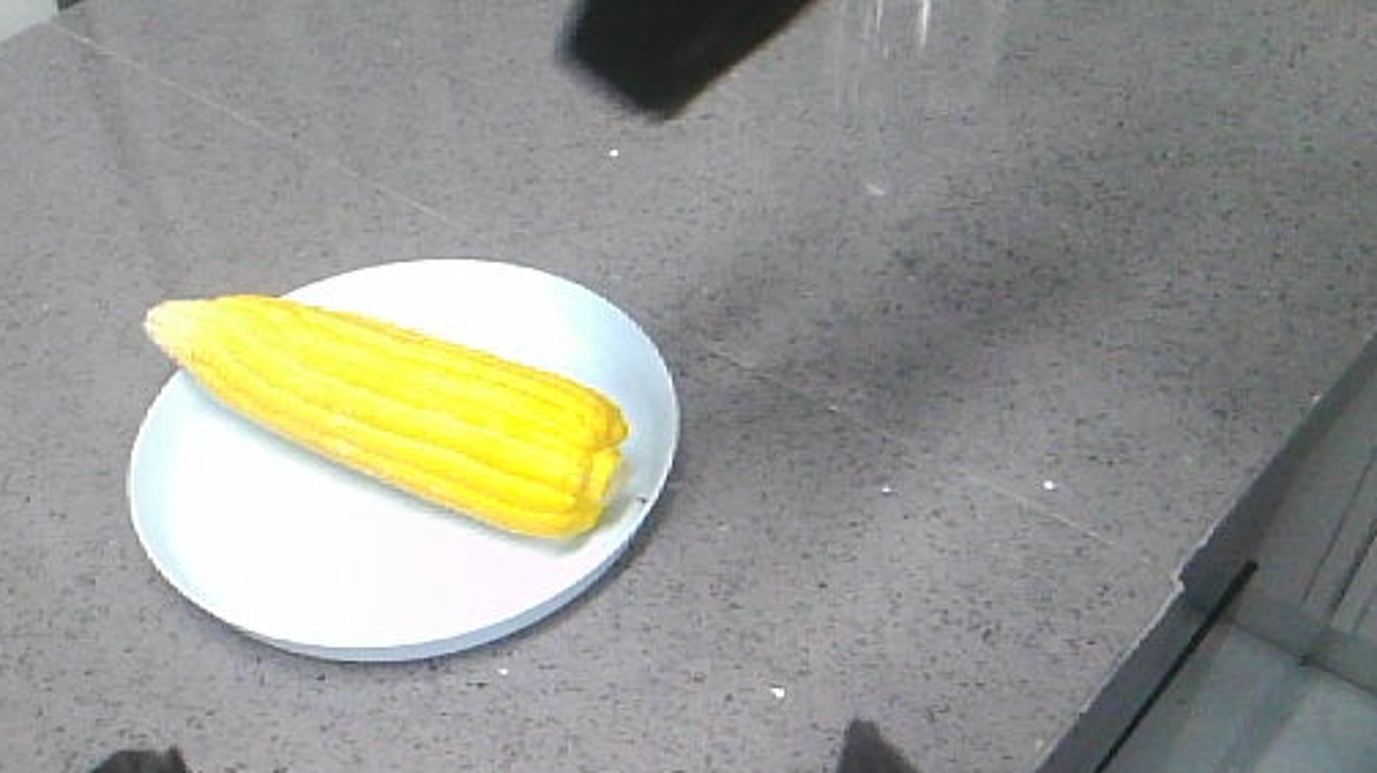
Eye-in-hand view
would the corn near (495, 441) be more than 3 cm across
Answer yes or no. yes
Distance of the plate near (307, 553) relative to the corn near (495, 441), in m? Estimated: 0.08 m.
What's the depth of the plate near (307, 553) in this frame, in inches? About 17 in.
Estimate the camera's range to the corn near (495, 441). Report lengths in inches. 16 in.
